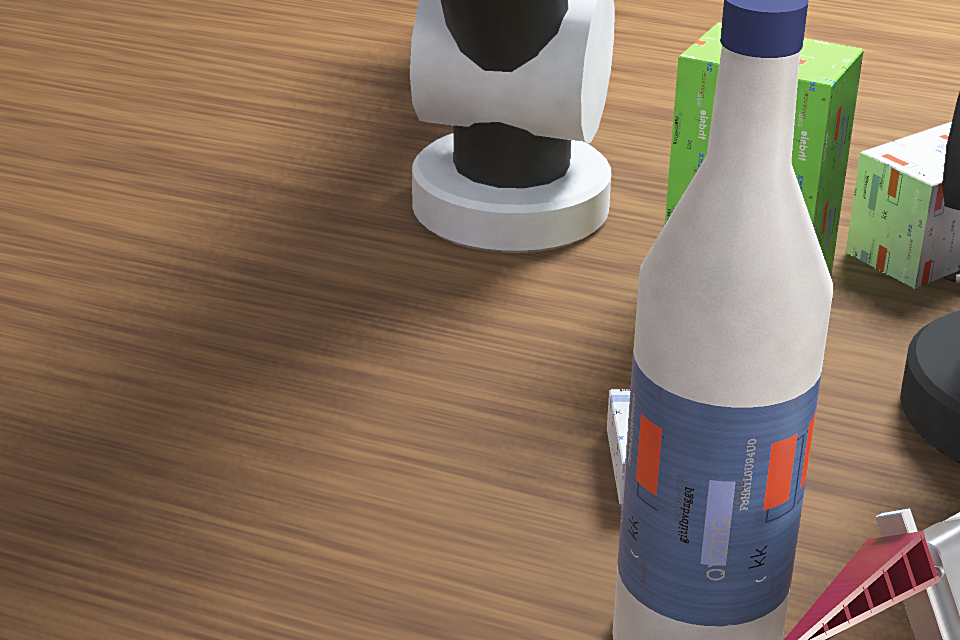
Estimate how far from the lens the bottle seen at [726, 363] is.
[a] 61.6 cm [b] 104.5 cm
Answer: a
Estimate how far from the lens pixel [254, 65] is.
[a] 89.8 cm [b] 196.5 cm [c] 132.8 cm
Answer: c
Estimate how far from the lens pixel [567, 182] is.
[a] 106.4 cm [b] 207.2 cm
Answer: a
